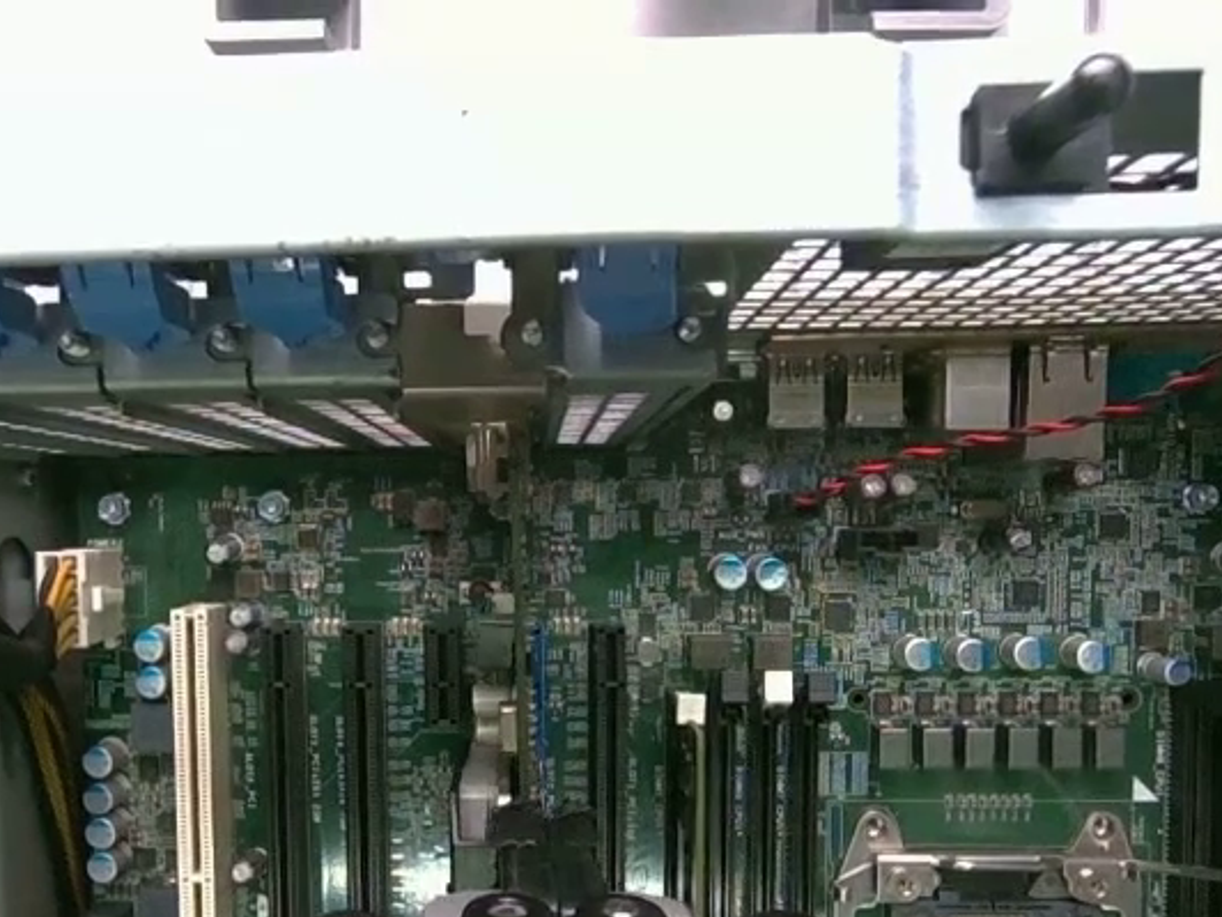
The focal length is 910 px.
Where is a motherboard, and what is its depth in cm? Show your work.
Location: (874, 711)
Opposite edges: (85, 678), (1175, 729)
Apparent size = √((1175 − 85)² + (729 − 678)²) = 1091 px
Actual size ≈ 27.4 cm
Depth = focal length × actual size / apparent size = 910 × 27.4 / 1091 = 22.9 cm
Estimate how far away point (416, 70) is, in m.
0.076
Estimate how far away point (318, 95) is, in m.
0.076
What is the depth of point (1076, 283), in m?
0.149
